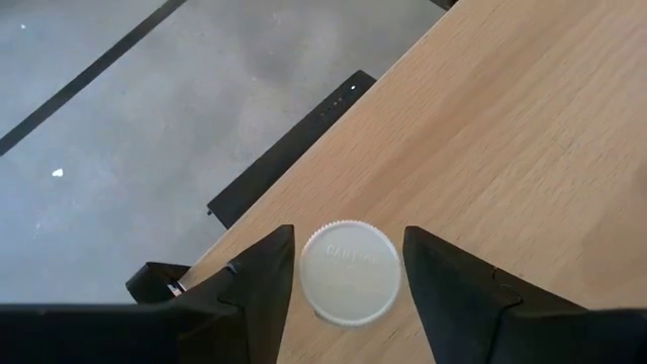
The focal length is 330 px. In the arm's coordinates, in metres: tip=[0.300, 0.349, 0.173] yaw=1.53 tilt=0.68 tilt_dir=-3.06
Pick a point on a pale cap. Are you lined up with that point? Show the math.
Pale cap: at (351, 273)
Going straight down, the gripper lands at: (355, 242)
Error right in the picture ≈ -0.002 m
Error up in the picture ≈ -0.012 m
Picture right, in the arm's axes = (cos(yaw), sin(yaw)) = (cos(1.53), sin(1.53)) = (0.041, 0.999)
Picture up, in the arm's axes = (-sin(yaw), cos(yaw)) = (-0.999, 0.041)
Move = error right * picture right + error up * picture up = -0.002 * (0.041, 0.999) + (-0.012) * (-0.999, 0.041) = (0.012, -0.002) m
New position = tip + move = (0.300, 0.349) + (0.012, -0.002) = (0.312, 0.347) m
Distance to move = sqrt(0.012^2 + (-0.002)^2) = 0.012 m
Lined up (within 0.02 m)? 0.012 < 0.02, so yes
